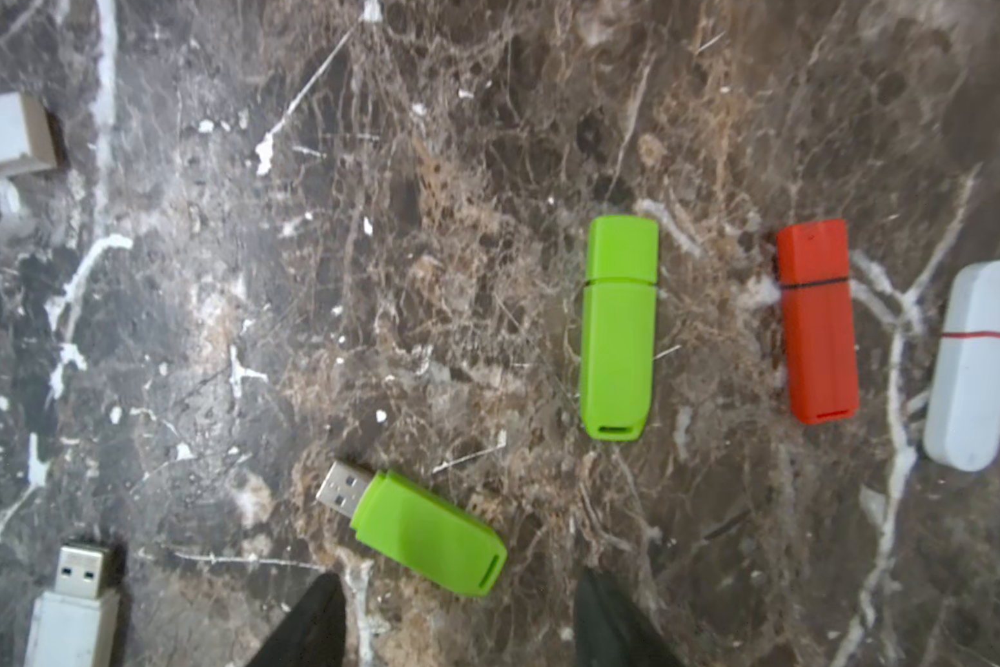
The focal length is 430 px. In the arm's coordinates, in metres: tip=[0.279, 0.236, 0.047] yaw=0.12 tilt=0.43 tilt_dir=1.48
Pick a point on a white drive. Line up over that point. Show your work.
White drive: pixel (975, 363)
Spot straight below the gripper: (456, 533)
Gap right in the picture ≈ 0.156 m
Gap up in the picture ≈ 0.045 m
Picture right, in the arm's axes = (cos(yaw), sin(yaw)) = (cos(0.12), sin(0.12)) = (0.993, 0.120)
Picture up, in the arm's axes = (-sin(yaw), cos(yaw)) = (-0.120, 0.993)
Move = gap right · picture right + gap up · picture up = 0.156 · (0.993, 0.120) + 0.045 · (-0.120, 0.993) = (0.150, 0.063) m
New position = tip + move = (0.279, 0.236) + (0.150, 0.063) = (0.429, 0.299) m
Distance to move = √(0.150² + 0.063²) = 0.163 m
Lined up before the move (within 0.02 m)? 0.163 ≥ 0.02, so no
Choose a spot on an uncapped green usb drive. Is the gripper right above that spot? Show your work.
Uncapped green usb drive: pixel (421, 531)
Spot straight below the gripper: (456, 533)
Gap right in the picture ≈ -0.010 m
Gap up in the picture ≈ 0.000 m
Picture right, in the arm's axes = (cos(yaw), sin(yaw)) = (cos(0.12), sin(0.12)) = (0.993, 0.120)
Picture up, in the arm's axes = (-sin(yaw), cos(yaw)) = (-0.120, 0.993)
Move = gap right · picture right + gap up · picture up = -0.010 · (0.993, 0.120) + 0.000 · (-0.120, 0.993) = (-0.010, -0.001) m
New position = tip + move = (0.279, 0.236) + (-0.010, -0.001) = (0.269, 0.235) m
Distance to move = √((-0.010)² + (-0.001)²) = 0.010 m
Lined up (within 0.02 m)? 0.010 < 0.02, so yes
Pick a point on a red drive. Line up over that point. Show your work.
Red drive: pixel (818, 323)
Spot straight below the gripper: (456, 533)
Gap right in the picture ≈ 0.105 m
Gap up in the picture ≈ 0.056 m
Picture right, in the arm's axes = (cos(yaw), sin(yaw)) = (cos(0.12), sin(0.12)) = (0.993, 0.120)
Picture up, in the arm's axes = (-sin(yaw), cos(yaw)) = (-0.120, 0.993)
Move = gap right · picture right + gap up · picture up = 0.105 · (0.993, 0.120) + 0.056 · (-0.120, 0.993) = (0.098, 0.068) m
New position = tip + move = (0.279, 0.236) + (0.098, 0.068) = (0.377, 0.304) m
Distance to move = √(0.098² + 0.068²) = 0.119 m
Lined up before the move (within 0.02 m)? 0.119 ≥ 0.02, so no
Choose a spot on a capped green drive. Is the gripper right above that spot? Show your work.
Capped green drive: pixel (616, 336)
Spot straight below the gripper: (456, 533)
Gap right in the picture ≈ 0.045 m
Gap up in the picture ≈ 0.052 m
Picture right, in the arm's axes = (cos(yaw), sin(yaw)) = (cos(0.12), sin(0.12)) = (0.993, 0.120)
Picture up, in the arm's axes = (-sin(yaw), cos(yaw)) = (-0.120, 0.993)
Move = gap right · picture right + gap up · picture up = 0.045 · (0.993, 0.120) + 0.052 · (-0.120, 0.993) = (0.038, 0.057) m
New position = tip + move = (0.279, 0.236) + (0.038, 0.057) = (0.317, 0.293) m
Distance to move = √(0.038² + 0.057²) = 0.069 m
Lined up (within 0.02 m)? 0.069 ≥ 0.02, so no
